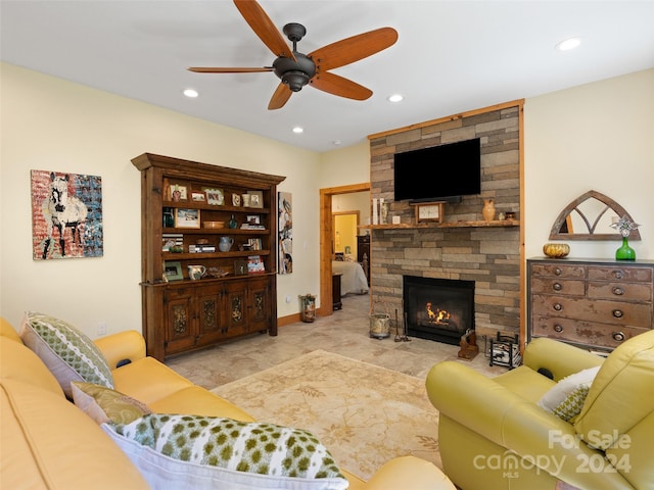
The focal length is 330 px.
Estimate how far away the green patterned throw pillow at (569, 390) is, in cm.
130.2
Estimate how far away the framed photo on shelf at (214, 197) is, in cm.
423.8
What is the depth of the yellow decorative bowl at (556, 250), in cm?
318.1
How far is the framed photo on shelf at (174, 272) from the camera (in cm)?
389.5
